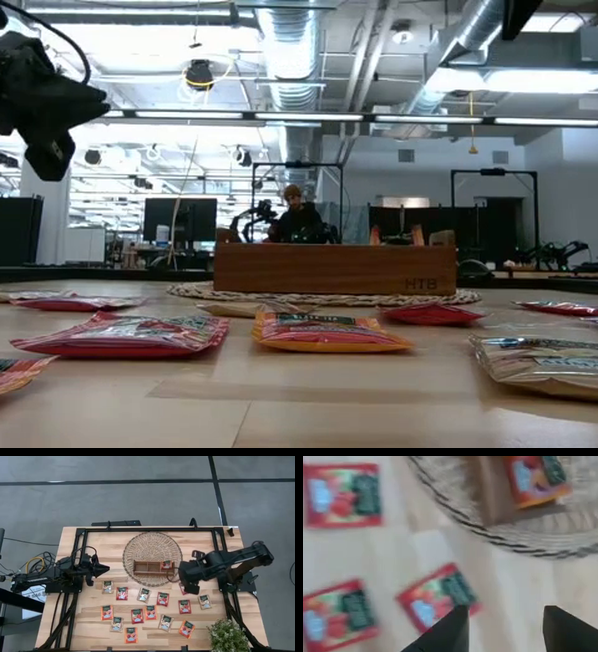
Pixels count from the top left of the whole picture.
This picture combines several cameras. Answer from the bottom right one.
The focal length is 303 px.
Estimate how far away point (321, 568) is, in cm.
31.4
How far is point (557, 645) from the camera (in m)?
0.092
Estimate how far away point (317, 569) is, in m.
0.314
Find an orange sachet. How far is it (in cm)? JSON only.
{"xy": [535, 471], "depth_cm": 29.5}
